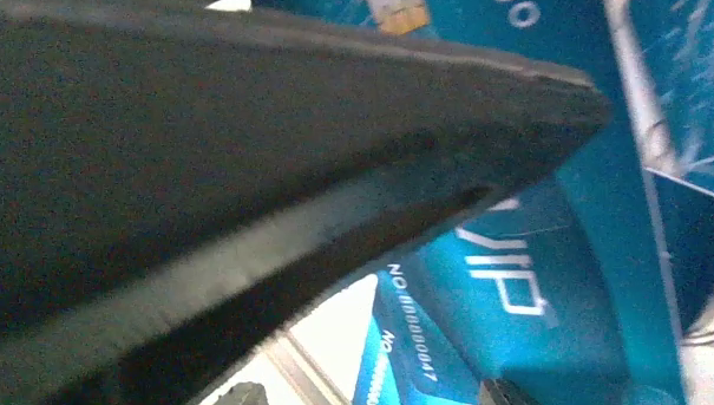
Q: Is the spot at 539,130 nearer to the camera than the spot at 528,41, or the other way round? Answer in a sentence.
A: Between the spot at 528,41 and the spot at 539,130, the one more in the foreground is the spot at 539,130.
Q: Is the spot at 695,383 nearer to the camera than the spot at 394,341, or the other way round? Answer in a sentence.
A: Between the spot at 394,341 and the spot at 695,383, the one more in the foreground is the spot at 695,383.
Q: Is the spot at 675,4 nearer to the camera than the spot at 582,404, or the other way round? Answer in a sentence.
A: Between the spot at 582,404 and the spot at 675,4, the one more in the foreground is the spot at 675,4.
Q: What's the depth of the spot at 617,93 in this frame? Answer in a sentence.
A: The camera sees the spot at 617,93 at a depth of 2.6 in.
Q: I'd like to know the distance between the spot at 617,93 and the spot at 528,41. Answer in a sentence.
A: The estimated distance from the spot at 528,41 to the spot at 617,93 is 0.5 in.
